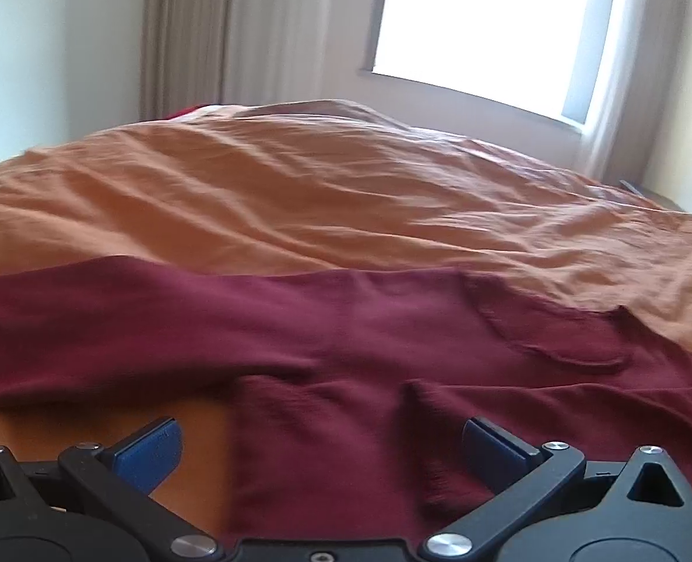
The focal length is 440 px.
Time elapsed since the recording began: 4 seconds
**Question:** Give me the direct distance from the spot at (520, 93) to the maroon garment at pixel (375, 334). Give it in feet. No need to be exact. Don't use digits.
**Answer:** Nine feet.

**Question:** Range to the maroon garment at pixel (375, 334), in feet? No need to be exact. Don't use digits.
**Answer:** One foot.

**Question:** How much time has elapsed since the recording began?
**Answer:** A total of 4 seconds has elapsed since the recording began.

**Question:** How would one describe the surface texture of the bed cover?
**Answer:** The surface of the bed cover is wrinkled, with many creases and folds.

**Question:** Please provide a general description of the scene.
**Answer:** A maroon long-sleeved garment lies spread out on a bed with an orange cover. Behind the bed are a bright window and pale curtains. The dark jaws of a gripper, with blue pads, are visible along the bottom edge.

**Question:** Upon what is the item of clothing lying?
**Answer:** On the orange bed cover.

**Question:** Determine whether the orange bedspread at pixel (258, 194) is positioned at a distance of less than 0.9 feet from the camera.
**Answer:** No.

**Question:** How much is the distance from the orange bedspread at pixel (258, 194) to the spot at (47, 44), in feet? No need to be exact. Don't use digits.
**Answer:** Six feet.

